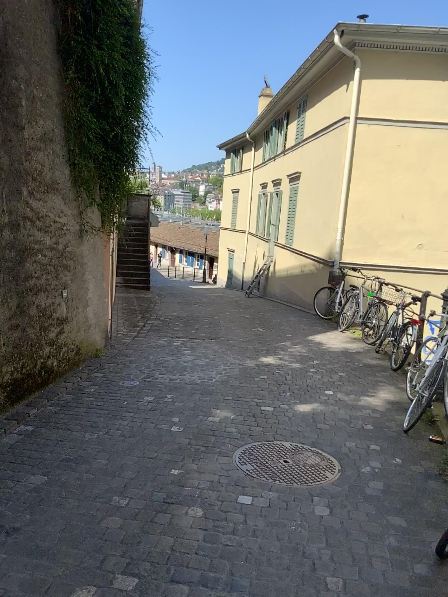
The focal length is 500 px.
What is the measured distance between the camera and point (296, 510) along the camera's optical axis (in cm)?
268

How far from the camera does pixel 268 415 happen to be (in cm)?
423

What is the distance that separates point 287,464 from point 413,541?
979mm

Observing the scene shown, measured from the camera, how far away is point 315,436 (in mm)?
3789

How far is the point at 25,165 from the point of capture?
4250 millimetres

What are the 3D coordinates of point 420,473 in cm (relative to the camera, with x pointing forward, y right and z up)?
(321, 126, -114)

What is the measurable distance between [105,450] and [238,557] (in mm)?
1391

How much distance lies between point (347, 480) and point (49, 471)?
183 centimetres

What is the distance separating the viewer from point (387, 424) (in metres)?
4.09

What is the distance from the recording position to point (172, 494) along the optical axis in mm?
2775

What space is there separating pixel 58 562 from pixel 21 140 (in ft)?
10.8

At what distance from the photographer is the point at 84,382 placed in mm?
4840

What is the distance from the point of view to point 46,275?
4.68 metres

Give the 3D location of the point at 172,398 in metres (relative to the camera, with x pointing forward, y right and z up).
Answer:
(4.50, -0.47, -0.93)

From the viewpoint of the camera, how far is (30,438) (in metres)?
3.45

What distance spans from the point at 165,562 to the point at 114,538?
12.1 inches

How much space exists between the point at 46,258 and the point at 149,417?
1.84 m

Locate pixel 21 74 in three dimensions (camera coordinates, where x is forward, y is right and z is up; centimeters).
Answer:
(422, -173, 189)
